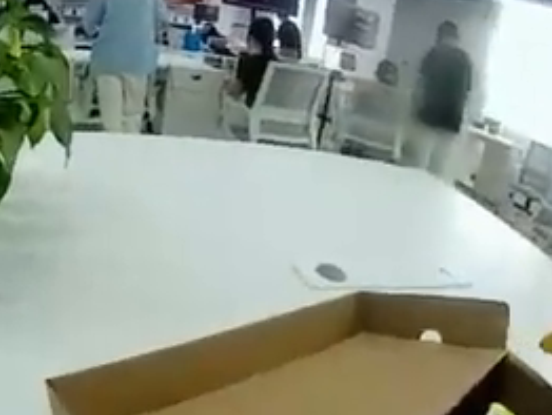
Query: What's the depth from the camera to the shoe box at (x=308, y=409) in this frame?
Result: 25.8 cm
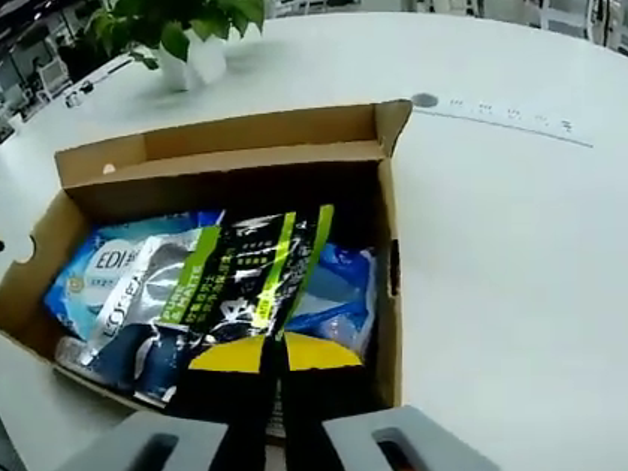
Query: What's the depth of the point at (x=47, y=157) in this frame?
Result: 54.1 cm
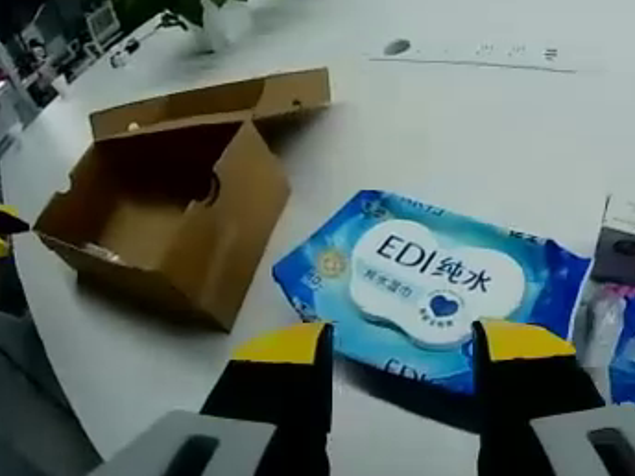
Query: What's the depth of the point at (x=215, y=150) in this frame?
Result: 36.5 cm
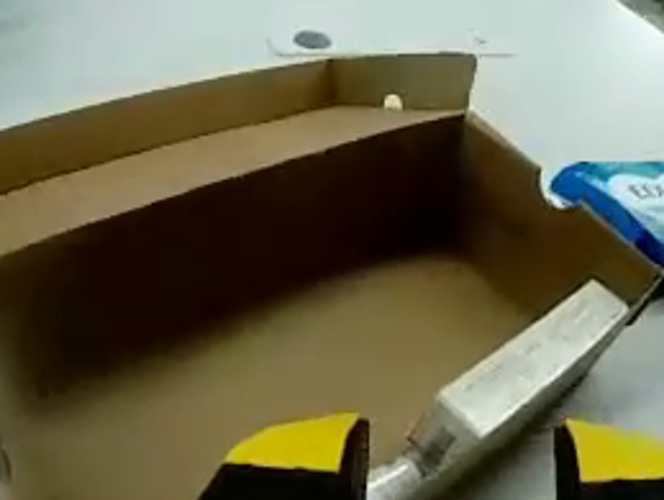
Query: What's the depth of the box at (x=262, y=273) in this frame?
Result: 29.8 cm
